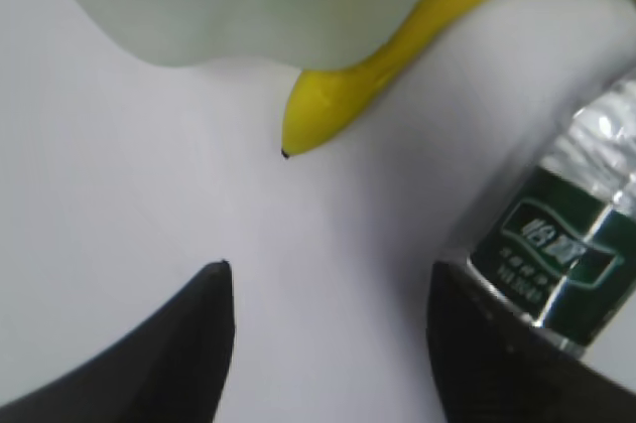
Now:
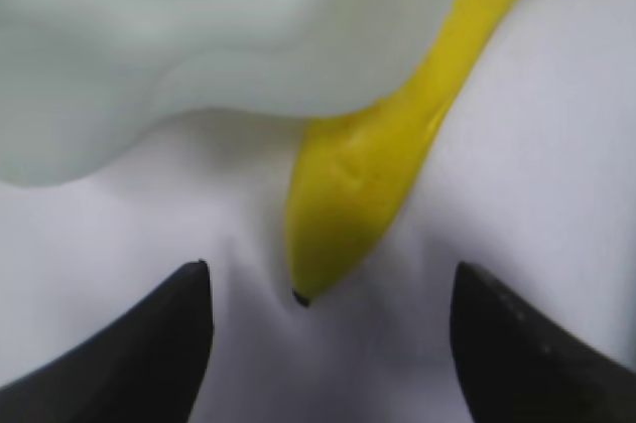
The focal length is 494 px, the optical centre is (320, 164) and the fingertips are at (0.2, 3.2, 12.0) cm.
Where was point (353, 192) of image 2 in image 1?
[325, 107]
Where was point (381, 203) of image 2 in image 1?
[340, 117]
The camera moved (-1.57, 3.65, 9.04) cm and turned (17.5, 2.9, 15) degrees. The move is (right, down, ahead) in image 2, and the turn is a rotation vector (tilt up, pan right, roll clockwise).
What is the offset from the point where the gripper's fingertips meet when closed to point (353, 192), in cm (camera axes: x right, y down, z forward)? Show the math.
Same point in image 1: (325, 107)
Lens distortion: small
With the camera's turn undone = (325, 107) rotated by (-17.5, -2.9, -15) degrees = (305, 262)
Parallax in y = 262 - 192 = 70 px
Pixels from centre = 262 - 164 = 98 px
Depth = (focal length · move down - pixels from centre · move ahead) / parallax = (494 · 3.65 - 98 · 9.04) / 70 = (1803.1 - 885.92) / 70 = 917.18 / 70 = 13.1 cm
Right of the camera = (x - centre x) · depth / focal length = (353 - 320) · 13.1 / 494 = 0.9 cm
Down from the camera = (y - centre y) · depth / focal length = (192 - 164) · 13.1 / 494 = 0.7 cm
From the fingertips = (right, down, depth) - fingertips = (0.9, 0.7, 13.1) - (0.2, 3.2, 12.0) = (0.7, -2.5, 1.1) cm
If I closed now, would that point be between the fingertips? no
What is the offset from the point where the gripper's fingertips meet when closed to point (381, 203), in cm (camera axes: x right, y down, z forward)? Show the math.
Same point in image 1: (340, 117)
Lens distortion: small
With the camera's turn undone = (340, 117) rotated by (-17.5, -2.9, -15) degrees = (322, 267)
Parallax in y = 267 - 203 = 64 px
Pixels from centre = 267 - 164 = 103 px
Depth = (focal length · move down - pixels from centre · move ahead) / parallax = (494 · 3.65 - 103 · 9.04) / 64 = (1803.1 - 931.12) / 64 = 871.98 / 64 = 13.6 cm
Right of the camera = (x - centre x) · depth / focal length = (381 - 320) · 13.6 / 494 = 1.7 cm
Down from the camera = (y - centre y) · depth / focal length = (203 - 164) · 13.6 / 494 = 1.1 cm
From the fingertips = (right, down, depth) - fingertips = (1.7, 1.1, 13.6) - (0.2, 3.2, 12.0) = (1.5, -2.1, 1.6) cm
If I closed now, would that point be between the fingertips? no
